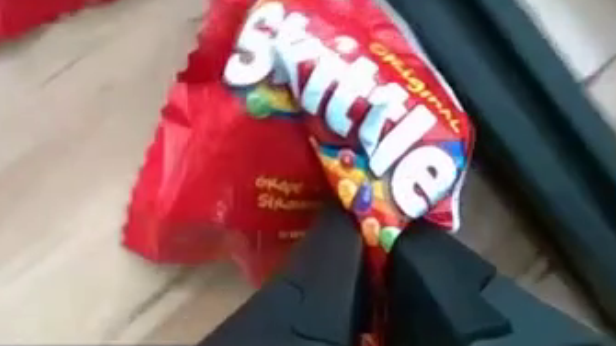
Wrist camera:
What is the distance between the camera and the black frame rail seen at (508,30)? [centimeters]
Around 10.6 cm.
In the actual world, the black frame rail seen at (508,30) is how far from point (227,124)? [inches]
Straight line: 2.1 in.
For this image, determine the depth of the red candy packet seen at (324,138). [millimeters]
About 98 mm.
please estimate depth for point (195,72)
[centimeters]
Approximately 11.0 cm.
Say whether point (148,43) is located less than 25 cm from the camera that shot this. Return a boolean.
True
